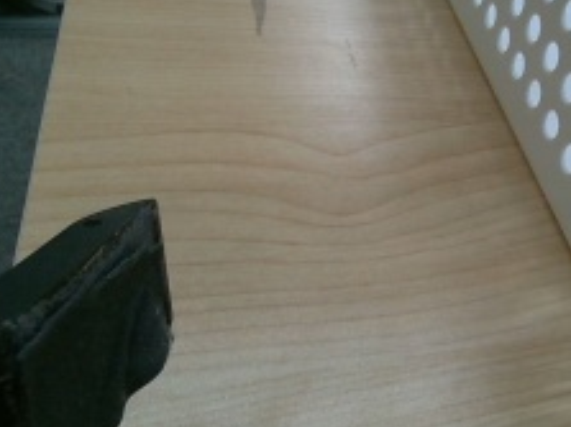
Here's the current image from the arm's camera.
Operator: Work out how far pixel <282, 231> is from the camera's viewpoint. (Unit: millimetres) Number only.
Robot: 165
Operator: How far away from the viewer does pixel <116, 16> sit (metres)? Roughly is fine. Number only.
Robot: 0.22
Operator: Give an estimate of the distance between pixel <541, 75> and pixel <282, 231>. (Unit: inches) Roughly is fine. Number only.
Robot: 4
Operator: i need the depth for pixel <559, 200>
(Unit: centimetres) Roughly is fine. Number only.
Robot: 17
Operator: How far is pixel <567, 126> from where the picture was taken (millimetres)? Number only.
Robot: 158
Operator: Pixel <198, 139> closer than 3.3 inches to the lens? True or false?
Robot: False.
